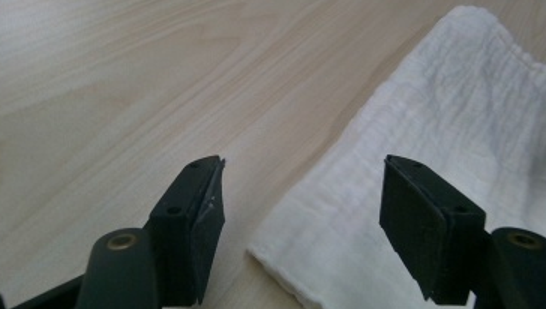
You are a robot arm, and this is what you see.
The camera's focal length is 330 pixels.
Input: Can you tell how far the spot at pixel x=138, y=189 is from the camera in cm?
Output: The depth is 13.8 cm.
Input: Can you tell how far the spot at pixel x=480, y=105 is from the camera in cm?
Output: The depth is 21.8 cm.
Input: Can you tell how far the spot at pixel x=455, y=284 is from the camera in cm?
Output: The depth is 7.3 cm.
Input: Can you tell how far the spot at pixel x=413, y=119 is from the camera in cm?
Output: The depth is 18.4 cm.
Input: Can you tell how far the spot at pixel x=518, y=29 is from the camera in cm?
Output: The depth is 32.1 cm.
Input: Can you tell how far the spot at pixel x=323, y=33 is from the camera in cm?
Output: The depth is 23.0 cm.
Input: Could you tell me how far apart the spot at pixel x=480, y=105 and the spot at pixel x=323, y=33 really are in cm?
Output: Close to 11.7 cm.
